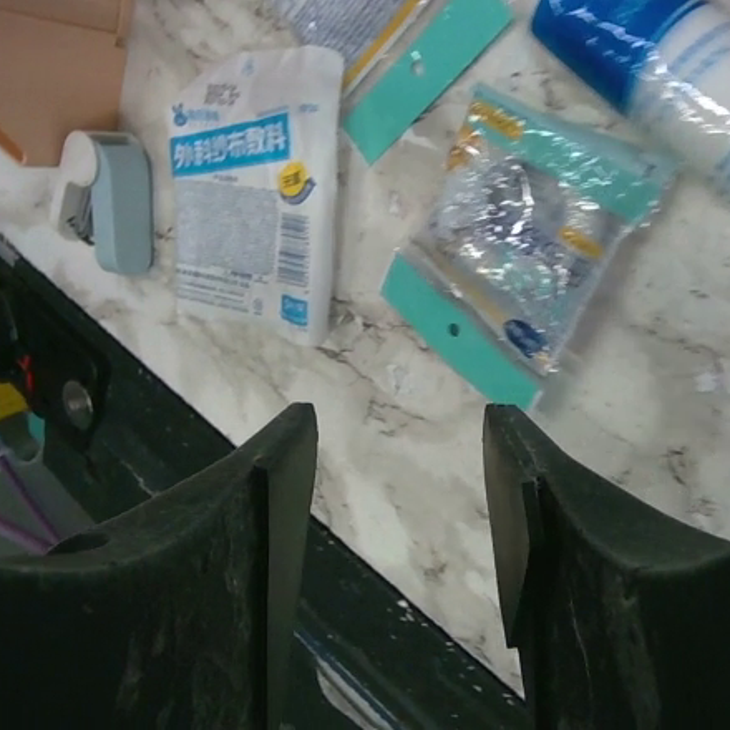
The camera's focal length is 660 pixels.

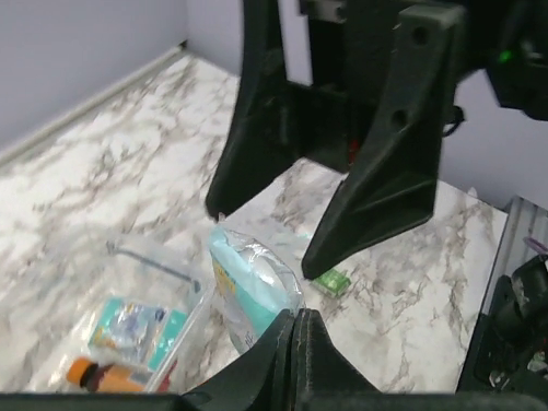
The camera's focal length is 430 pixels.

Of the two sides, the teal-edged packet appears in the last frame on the left.
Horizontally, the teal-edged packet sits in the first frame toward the right.
